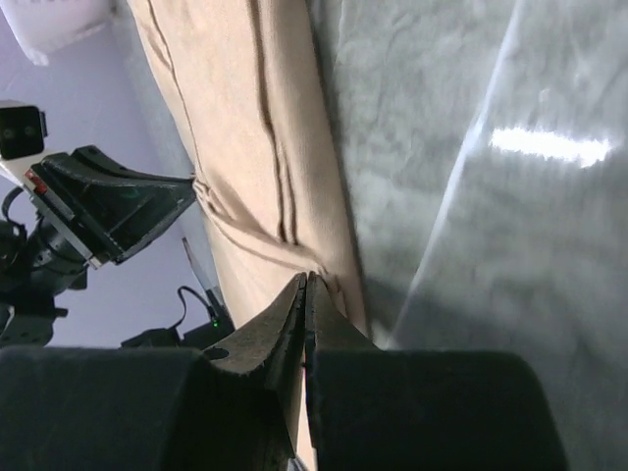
Input: Depth estimate for the surface at (71, 329), please. (in cm)
Output: 78.5 cm
Input: Estimate how far from the lens the surface at (88, 384) is. (in cm)
Output: 3.2 cm
Input: The surface at (454, 17) or the surface at (227, 138), farther from camera?
Output: The surface at (227, 138)
Input: Quick one: the surface at (309, 206) or the surface at (586, 205), which is farther out from the camera?
Output: The surface at (309, 206)
Input: What's the camera's distance to the surface at (463, 53) (cm)?
Output: 6.7 cm
Input: How far is the surface at (88, 384) from the surface at (454, 17) (cm)?
Output: 7.4 cm
